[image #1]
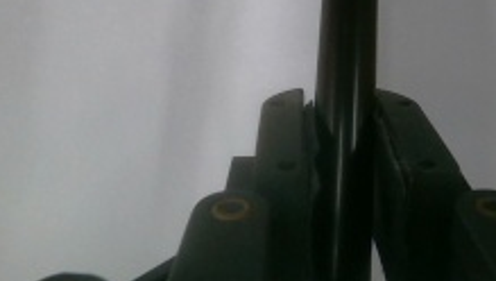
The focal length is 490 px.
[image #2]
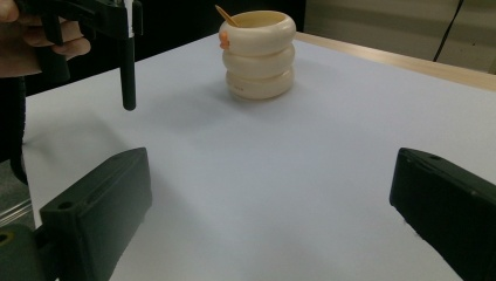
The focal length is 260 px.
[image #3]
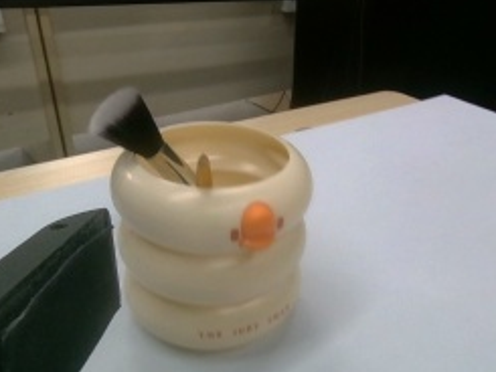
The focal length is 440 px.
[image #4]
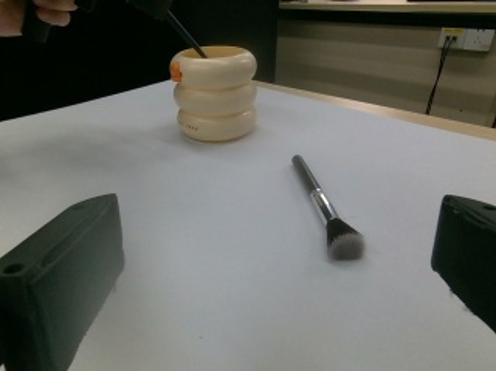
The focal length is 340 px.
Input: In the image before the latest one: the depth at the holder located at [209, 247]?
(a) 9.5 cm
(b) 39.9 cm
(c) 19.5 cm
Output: c
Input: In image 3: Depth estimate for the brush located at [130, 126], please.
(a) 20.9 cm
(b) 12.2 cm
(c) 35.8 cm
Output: a
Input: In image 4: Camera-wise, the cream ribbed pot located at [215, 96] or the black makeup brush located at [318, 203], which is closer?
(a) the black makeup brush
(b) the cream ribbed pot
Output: a
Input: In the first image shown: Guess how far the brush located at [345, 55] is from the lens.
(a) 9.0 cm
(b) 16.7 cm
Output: a
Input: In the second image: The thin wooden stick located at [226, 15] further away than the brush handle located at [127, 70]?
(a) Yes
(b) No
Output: a
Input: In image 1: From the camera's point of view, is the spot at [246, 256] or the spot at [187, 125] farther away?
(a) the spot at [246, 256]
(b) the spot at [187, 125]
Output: b
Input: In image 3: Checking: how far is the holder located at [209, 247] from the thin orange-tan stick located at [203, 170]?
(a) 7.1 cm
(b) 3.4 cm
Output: b
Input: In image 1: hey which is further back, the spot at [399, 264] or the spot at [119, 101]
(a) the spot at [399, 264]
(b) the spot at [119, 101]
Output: b
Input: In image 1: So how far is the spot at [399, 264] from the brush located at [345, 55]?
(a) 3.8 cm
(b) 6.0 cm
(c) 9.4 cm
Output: a
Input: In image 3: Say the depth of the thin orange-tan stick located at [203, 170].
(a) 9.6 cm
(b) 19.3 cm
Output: b
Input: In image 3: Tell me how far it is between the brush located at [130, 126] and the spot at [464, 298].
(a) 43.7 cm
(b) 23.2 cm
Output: b
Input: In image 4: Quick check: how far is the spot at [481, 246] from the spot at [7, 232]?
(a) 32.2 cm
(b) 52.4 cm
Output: a
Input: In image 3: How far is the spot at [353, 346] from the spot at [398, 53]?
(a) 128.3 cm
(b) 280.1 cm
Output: a
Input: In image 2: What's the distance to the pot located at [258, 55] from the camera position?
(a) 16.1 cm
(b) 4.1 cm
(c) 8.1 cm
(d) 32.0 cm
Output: d
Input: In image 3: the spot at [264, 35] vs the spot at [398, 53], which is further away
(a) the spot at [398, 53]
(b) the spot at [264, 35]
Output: b
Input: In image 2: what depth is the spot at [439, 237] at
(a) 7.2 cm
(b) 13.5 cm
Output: a
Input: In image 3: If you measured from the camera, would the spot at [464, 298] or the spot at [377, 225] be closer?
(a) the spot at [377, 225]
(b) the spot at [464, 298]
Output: b
